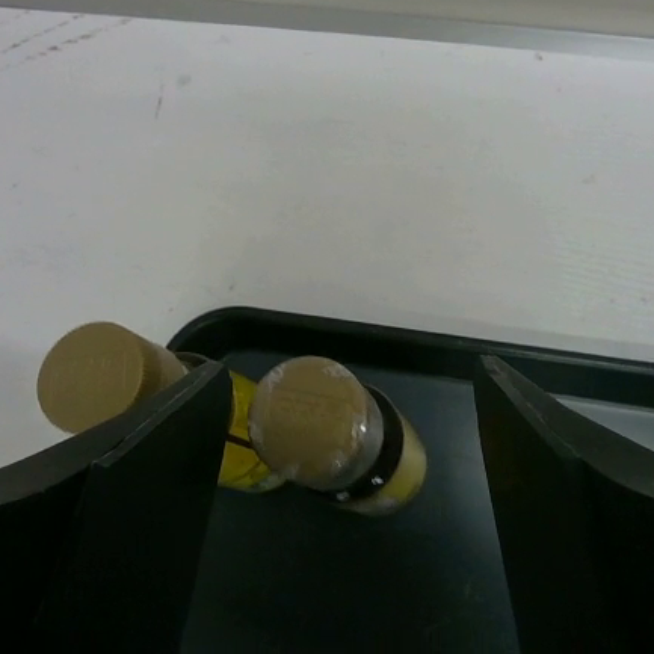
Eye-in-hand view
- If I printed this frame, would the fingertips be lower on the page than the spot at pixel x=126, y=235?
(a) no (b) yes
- b
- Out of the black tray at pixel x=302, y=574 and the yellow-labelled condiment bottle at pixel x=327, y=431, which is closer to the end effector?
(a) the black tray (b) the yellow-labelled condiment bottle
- b
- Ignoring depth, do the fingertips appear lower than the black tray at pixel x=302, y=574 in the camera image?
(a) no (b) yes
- a
